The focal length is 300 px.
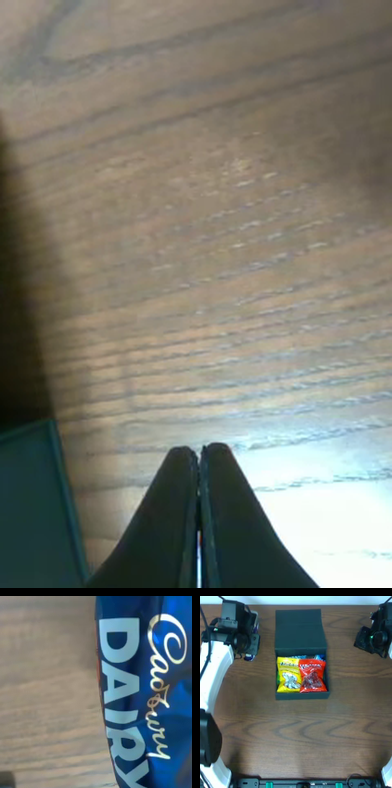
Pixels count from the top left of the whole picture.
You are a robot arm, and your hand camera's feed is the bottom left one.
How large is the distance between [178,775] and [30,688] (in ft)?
0.751

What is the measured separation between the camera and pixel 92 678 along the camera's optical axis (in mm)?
271

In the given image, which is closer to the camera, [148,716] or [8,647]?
[148,716]

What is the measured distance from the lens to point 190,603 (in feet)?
0.217

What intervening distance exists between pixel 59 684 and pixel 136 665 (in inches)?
8.55

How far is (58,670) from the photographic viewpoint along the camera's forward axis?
0.278 m

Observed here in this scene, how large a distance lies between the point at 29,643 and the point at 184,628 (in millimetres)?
236

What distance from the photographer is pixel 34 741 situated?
0.275 meters

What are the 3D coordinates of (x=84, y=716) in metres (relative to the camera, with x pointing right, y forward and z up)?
(-0.008, 0.268, -0.022)

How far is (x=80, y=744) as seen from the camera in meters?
0.267

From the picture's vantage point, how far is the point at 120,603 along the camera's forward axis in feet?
0.202

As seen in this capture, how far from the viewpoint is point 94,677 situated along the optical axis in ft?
0.888

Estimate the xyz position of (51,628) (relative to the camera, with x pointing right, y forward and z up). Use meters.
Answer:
(-0.038, 0.284, 0.057)

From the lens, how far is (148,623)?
0.203 ft

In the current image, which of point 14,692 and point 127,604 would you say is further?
point 14,692

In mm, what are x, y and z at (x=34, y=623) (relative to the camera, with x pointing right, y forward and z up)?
(-52, 288, 61)

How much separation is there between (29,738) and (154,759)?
224 millimetres

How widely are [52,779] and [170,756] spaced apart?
218 mm

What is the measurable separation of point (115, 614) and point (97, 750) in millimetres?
211

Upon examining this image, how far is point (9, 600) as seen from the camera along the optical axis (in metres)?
0.295

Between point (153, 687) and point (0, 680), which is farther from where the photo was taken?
point (0, 680)
